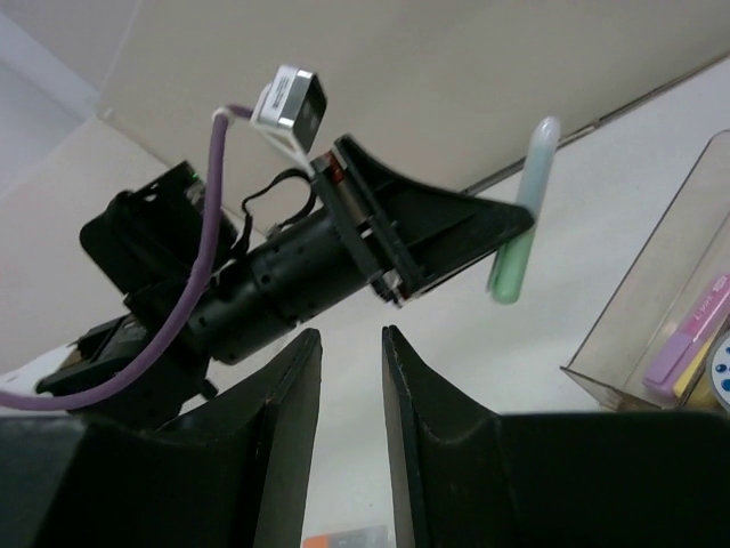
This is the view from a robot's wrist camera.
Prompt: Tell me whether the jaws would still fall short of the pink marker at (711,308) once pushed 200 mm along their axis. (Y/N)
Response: N

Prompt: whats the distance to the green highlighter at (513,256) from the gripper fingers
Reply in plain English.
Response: From the fingertips, the distance to the green highlighter at (513,256) comes to 6 in.

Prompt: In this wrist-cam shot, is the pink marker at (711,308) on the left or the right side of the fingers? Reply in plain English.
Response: Relative to the end effector, the pink marker at (711,308) falls on the right.

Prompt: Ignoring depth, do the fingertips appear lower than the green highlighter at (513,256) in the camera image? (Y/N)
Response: Y.

